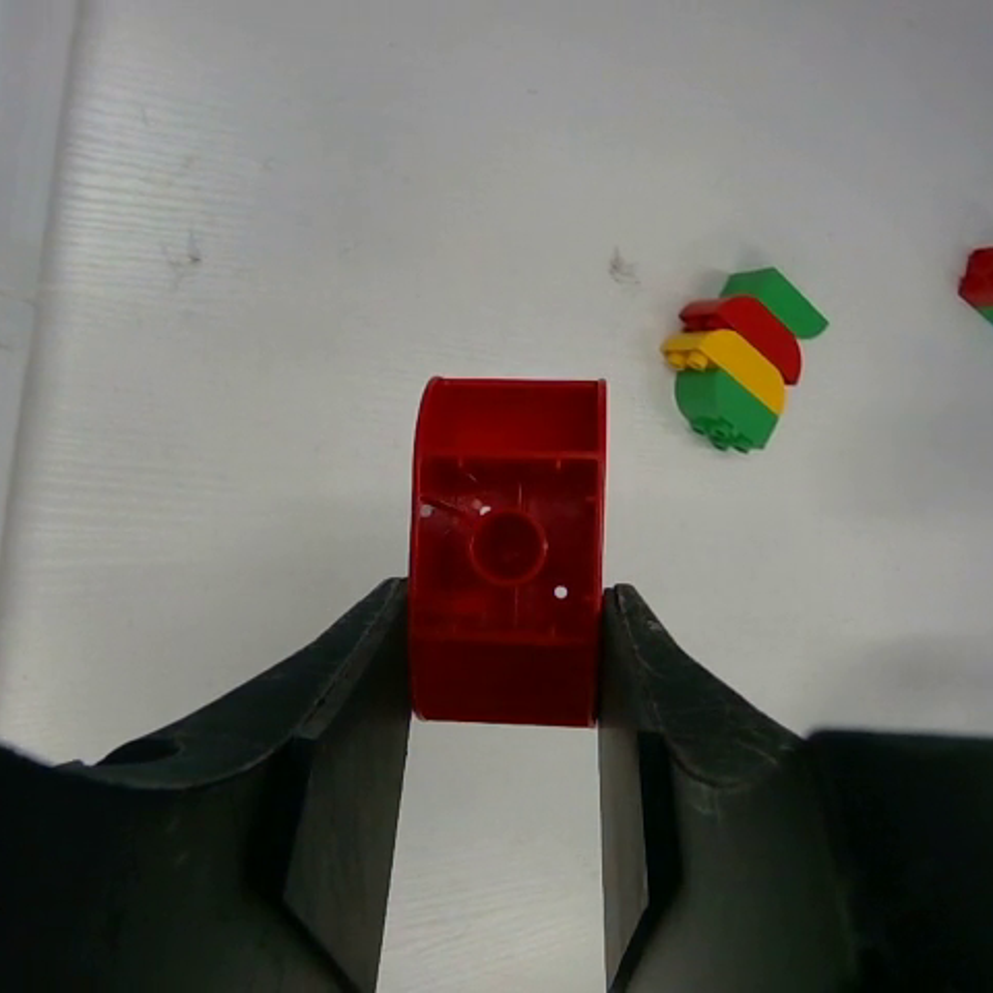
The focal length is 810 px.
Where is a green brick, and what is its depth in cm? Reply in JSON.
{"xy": [764, 284], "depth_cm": 39.2}
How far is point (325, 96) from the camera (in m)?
0.32
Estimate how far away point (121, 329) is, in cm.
29.6
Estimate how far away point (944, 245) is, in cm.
49.0
